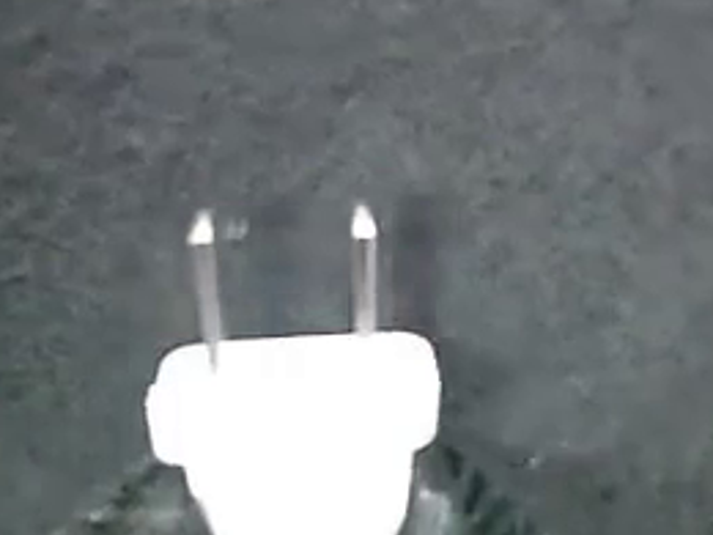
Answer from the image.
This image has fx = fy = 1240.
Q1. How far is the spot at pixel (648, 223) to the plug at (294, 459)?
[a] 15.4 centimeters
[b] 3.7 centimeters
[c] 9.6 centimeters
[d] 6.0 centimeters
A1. [b]

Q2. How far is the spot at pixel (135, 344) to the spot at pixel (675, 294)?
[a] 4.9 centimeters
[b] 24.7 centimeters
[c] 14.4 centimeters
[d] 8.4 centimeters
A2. [a]

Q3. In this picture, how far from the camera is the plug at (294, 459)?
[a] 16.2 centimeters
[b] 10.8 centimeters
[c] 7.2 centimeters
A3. [b]

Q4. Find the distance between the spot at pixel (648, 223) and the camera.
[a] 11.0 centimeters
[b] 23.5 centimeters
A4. [a]

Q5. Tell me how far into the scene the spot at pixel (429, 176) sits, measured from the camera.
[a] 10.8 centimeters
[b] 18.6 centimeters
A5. [a]

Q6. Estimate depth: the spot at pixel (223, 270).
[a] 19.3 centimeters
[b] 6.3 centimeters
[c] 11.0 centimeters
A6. [c]

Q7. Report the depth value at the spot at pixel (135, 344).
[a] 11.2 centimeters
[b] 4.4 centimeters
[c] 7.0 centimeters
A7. [a]

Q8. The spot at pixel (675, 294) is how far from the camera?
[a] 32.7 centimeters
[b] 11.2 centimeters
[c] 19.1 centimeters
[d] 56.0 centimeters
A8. [b]

